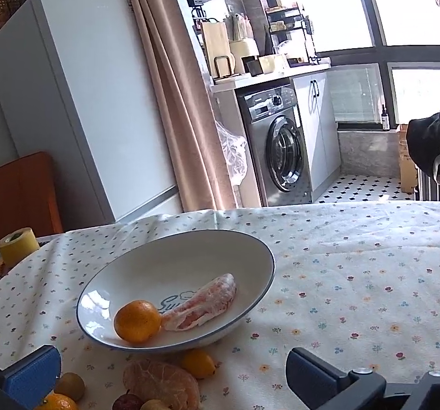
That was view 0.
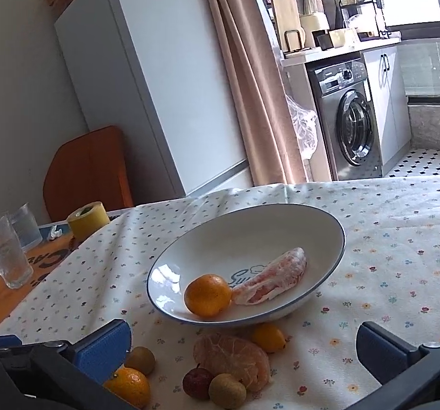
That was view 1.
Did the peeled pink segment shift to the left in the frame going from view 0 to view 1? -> No
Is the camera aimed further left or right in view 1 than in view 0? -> Left
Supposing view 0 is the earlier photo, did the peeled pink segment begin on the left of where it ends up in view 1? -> Yes
